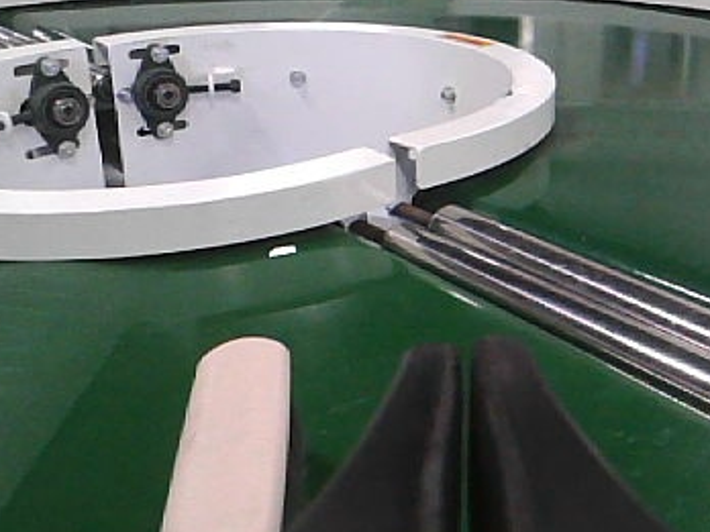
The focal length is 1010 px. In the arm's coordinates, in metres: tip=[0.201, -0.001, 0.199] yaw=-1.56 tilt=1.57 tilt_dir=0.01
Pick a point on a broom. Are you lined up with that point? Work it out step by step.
Broom: pixel (225, 494)
Spot straight below the gripper: (460, 414)
Offset right in the image ~ -0.070 m
Offset up in the image ~ 0.156 m (as if seen from straight overhead; perspective puts the point's pixel below the landing spot)
Image right, in the arm's axes = (cos(yaw), sin(yaw)) = (cos(-1.56), sin(-1.56)) = (0.011, -1.000)
Image up, in the arm's axes = (-sin(yaw), cos(yaw)) = (1.000, 0.011)
Move = offset right * image right + offset up * image up = -0.070 * (0.011, -1.000) + 0.156 * (1.000, 0.011) = (0.155, 0.072) m
Target = tip + move = (0.201, -0.001) + (0.155, 0.072) = (0.356, 0.071) m
Length of the move = sqrt(0.155**2 + 0.072**2) = 0.171 m
Lined up (within 0.02 m)? 0.171 >= 0.02, so no
